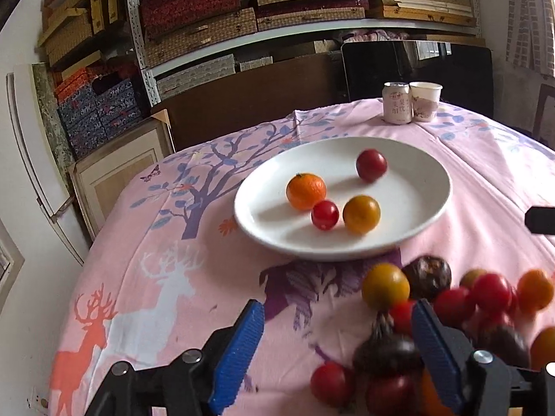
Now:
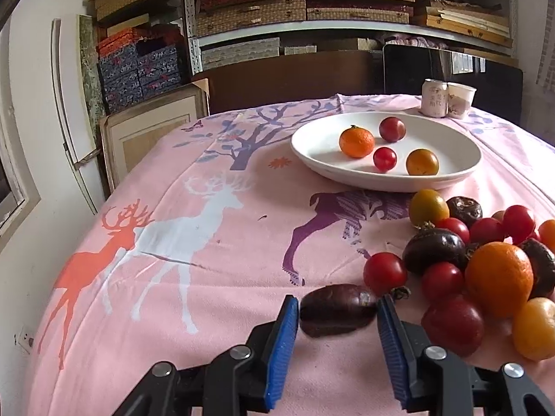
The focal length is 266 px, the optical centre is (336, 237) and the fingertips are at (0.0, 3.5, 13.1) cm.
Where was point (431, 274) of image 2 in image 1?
[381, 389]
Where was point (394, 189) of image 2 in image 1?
[346, 258]
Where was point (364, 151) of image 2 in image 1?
[314, 203]
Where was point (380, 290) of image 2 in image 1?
[329, 408]
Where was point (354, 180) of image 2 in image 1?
[299, 256]
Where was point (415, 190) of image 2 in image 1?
[371, 255]
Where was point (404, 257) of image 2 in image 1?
[353, 363]
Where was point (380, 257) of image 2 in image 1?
[325, 370]
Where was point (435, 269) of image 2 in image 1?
[384, 385]
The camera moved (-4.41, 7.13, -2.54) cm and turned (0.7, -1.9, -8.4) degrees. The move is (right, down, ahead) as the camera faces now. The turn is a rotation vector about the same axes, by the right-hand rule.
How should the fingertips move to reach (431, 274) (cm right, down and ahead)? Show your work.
In image 1: (381, 389)
Lens distortion: too large to triangulate
Depth by eye ≈ 16.2 cm
Right of the camera ≈ 6.0 cm
Down from the camera ≈ 2.3 cm
From the fingertips = (right, down, depth) - fingertips = (6.0, 2.3, 16.2) - (0.0, 3.5, 13.1) = (6.0, -1.2, 3.1) cm
Between the fingers? no
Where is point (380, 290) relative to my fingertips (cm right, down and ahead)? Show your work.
In image 1: (329, 408)
Lens distortion: too large to triangulate
Depth by eye ≈ 16.8 cm
Right of the camera = (x - centre x) × depth / focal length = (380 - 336) × 16.8 / 266 = 2.8 cm
Down from the camera = (y - centre y) × depth / focal length = (290 - 237) × 16.8 / 266 = 3.3 cm
From the fingertips = (right, down, depth) - fingertips = (2.8, 3.3, 16.8) - (0.0, 3.5, 13.1) = (2.8, -0.2, 3.7) cm
Between the fingers? no
